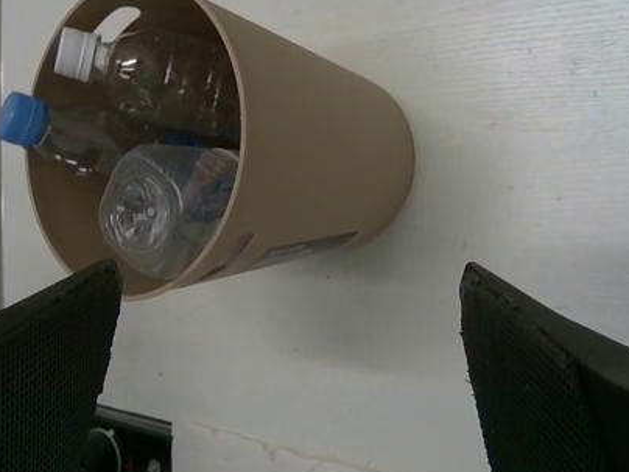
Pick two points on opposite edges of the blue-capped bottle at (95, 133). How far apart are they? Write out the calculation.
Real size ≈ 4.6 cm
Edge pixels: (87, 176), (100, 109)
Size in the image = √((100 − 87)² + (176 − 109)²) = 68 px
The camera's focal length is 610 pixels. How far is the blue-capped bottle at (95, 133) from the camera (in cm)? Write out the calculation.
Distance = focal length × real size / size in the image = 610 × 4.6 / 68 = 41.3 cm
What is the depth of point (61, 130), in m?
0.393
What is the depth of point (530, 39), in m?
0.469
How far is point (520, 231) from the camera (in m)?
0.472
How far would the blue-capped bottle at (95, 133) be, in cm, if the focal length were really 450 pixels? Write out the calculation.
Distance = focal length × real size / size in the image = 450 × 4.6 / 68 = 30.4 cm
